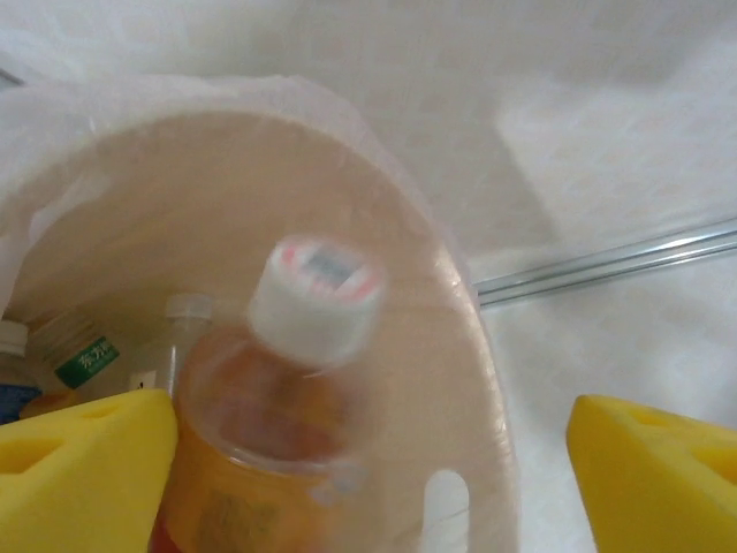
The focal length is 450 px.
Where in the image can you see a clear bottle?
[185,334]

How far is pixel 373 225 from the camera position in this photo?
240 mm

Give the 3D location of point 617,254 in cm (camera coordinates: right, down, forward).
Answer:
(33.8, -2.8, 60.4)

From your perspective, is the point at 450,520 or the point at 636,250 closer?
the point at 450,520

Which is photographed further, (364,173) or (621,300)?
(621,300)

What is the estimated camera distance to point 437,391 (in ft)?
0.892

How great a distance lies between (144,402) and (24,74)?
1.403 ft

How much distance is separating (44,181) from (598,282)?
2.183 ft

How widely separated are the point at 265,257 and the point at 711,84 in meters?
0.372

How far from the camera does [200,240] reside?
0.245 meters

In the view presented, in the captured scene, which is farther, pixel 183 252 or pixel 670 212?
pixel 670 212

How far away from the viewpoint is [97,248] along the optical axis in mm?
203

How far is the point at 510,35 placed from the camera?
1.062 ft

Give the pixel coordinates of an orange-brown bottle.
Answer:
(259,438)

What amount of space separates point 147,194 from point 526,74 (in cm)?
30.8

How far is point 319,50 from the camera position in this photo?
1.124ft

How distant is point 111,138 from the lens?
108 millimetres

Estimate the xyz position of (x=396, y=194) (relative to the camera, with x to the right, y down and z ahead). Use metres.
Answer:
(0.015, -0.040, 0.223)

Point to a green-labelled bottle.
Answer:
(84, 361)

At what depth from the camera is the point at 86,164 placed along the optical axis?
0.342 ft
